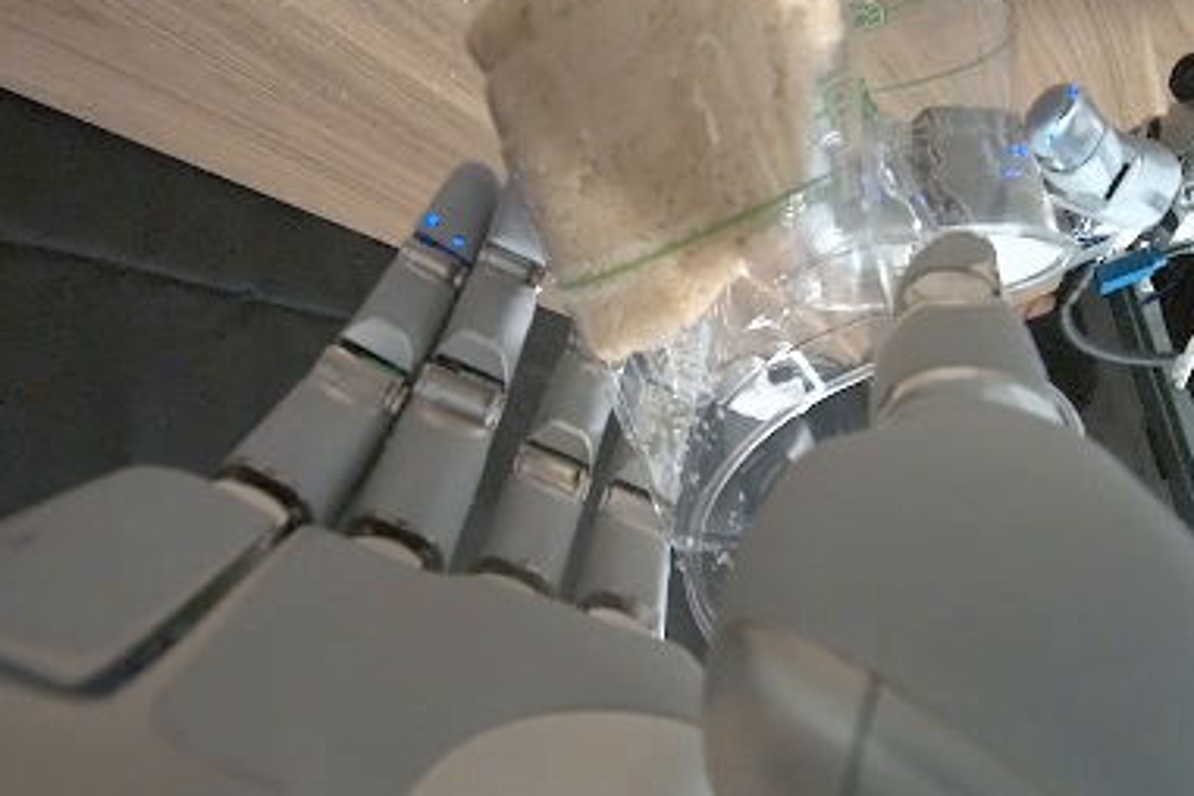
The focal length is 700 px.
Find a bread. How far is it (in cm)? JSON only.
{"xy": [656, 42], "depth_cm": 9.8}
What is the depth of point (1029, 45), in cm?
46.3
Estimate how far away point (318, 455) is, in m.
0.092
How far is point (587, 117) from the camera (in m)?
0.103
